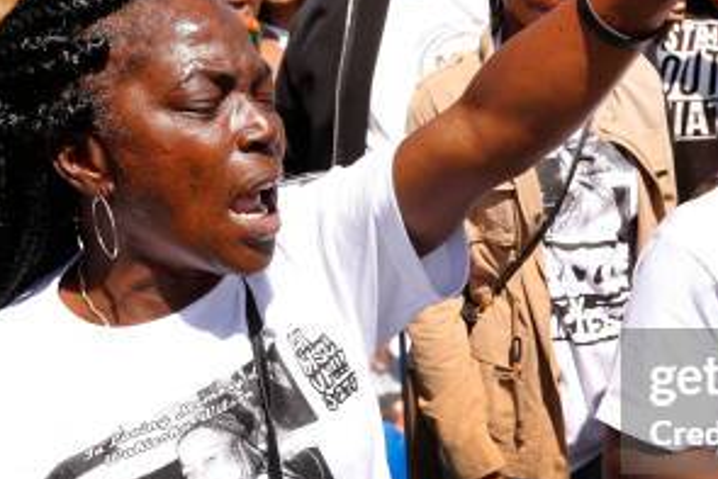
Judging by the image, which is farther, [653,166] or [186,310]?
[653,166]

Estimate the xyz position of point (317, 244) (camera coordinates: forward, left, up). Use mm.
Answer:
(1524, 52, -6)

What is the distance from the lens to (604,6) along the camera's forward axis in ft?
3.92

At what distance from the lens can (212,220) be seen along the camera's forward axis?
136cm

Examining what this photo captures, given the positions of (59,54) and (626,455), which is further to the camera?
(626,455)

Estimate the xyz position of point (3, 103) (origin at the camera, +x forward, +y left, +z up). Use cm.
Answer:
(151, 44, 17)

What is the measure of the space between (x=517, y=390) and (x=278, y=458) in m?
1.07

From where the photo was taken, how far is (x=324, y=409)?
1439 millimetres

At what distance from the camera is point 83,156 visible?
1.43m

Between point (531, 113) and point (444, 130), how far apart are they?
0.13 m

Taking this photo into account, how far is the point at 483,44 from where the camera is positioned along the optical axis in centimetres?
247

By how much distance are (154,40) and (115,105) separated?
89 millimetres

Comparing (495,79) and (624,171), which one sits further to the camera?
(624,171)

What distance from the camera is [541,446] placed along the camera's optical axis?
7.77 feet

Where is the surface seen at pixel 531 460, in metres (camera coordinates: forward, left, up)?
(2.38, -0.36, -0.46)

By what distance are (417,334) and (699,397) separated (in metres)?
0.71

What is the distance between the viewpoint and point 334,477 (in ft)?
4.69

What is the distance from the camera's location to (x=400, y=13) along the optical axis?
3.10m

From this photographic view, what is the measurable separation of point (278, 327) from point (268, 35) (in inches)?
132

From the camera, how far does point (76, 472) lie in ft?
4.35

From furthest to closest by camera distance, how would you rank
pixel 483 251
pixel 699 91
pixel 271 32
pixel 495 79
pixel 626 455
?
1. pixel 271 32
2. pixel 699 91
3. pixel 483 251
4. pixel 626 455
5. pixel 495 79

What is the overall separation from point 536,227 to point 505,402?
1.23 ft

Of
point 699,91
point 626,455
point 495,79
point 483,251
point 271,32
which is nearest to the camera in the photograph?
point 495,79
